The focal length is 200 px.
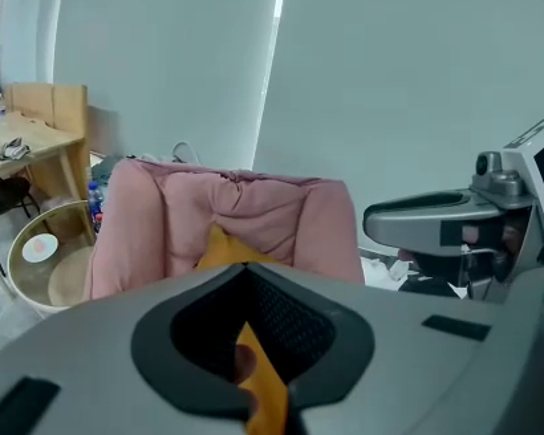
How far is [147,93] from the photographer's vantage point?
745 mm

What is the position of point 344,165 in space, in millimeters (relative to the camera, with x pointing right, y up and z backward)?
(292, 199, -770)

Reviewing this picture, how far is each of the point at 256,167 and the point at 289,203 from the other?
1.161 feet

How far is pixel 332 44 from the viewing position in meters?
0.534

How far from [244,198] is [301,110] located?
43.9 centimetres

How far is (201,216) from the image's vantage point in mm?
472

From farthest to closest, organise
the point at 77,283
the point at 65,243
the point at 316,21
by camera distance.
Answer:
the point at 65,243
the point at 77,283
the point at 316,21

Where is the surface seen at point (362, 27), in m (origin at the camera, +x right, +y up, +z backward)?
(0.352, 0.630, -0.480)

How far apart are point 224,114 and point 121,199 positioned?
1.947 feet

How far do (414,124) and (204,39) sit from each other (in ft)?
2.989

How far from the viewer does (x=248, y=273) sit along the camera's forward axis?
10.7 cm

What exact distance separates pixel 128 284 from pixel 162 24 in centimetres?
104.5

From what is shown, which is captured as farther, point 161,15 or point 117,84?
point 117,84

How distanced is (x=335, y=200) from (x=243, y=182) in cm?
26.0

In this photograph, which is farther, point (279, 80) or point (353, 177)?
point (353, 177)

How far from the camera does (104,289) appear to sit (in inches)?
12.58

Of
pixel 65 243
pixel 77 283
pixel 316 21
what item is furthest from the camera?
pixel 65 243

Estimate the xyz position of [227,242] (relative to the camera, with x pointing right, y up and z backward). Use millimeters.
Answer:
(-99, -57, -452)

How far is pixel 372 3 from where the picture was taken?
421mm

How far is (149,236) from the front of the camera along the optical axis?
409 mm

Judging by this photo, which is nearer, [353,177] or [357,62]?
[357,62]

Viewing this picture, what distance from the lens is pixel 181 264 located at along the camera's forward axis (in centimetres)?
48.5

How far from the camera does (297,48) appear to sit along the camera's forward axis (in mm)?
561
